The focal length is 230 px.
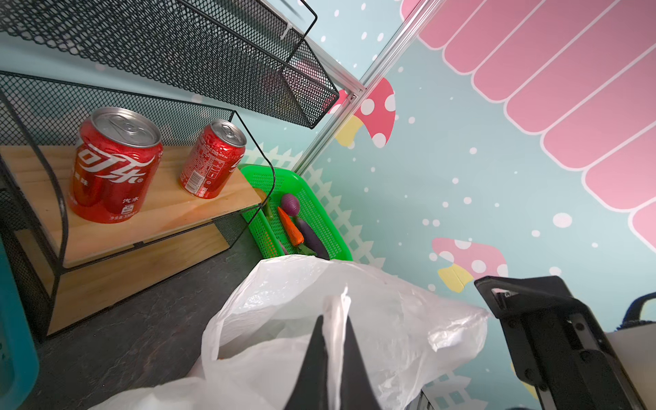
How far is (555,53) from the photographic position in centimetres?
50.1

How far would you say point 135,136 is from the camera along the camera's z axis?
22.9 cm

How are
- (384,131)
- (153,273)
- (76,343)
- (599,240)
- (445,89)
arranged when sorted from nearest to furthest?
(76,343) → (153,273) → (599,240) → (445,89) → (384,131)

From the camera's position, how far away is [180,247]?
0.465 metres

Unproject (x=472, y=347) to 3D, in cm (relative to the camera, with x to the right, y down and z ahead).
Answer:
(10.9, 10.9, 17.9)

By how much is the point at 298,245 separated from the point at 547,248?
0.615 meters

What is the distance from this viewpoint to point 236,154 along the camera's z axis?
34.1 centimetres

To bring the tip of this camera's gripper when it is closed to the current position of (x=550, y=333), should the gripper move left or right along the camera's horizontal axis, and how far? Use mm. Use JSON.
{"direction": "right", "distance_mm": 197}

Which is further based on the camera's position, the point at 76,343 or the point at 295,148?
the point at 295,148

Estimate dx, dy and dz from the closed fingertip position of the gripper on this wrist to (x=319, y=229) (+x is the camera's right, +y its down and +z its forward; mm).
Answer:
(-42, 47, 666)

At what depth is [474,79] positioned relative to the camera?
0.582 m

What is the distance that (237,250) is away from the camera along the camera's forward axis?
1.854ft

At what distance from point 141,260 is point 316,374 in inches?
18.74

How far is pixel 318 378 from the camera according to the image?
6.9 cm

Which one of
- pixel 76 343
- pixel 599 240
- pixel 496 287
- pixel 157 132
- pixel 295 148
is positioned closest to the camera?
pixel 496 287

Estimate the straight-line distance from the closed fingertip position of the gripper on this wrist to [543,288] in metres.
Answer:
0.206

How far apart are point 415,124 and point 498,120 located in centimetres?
19.6

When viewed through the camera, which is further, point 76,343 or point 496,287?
point 76,343

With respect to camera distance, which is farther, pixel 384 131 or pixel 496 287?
pixel 384 131

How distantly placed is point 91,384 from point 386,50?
0.870 metres

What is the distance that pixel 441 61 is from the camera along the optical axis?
620 mm

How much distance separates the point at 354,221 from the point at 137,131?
0.624 metres

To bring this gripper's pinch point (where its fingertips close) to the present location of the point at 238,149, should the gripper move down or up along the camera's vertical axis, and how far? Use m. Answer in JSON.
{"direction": "up", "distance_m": 0.119}

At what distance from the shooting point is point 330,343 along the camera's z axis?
77 millimetres

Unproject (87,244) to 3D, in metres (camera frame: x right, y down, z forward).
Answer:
(-0.262, 0.047, 0.245)

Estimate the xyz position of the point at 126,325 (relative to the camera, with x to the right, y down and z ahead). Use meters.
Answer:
(-0.315, 0.182, 0.350)

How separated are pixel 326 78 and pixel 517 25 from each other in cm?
48.7
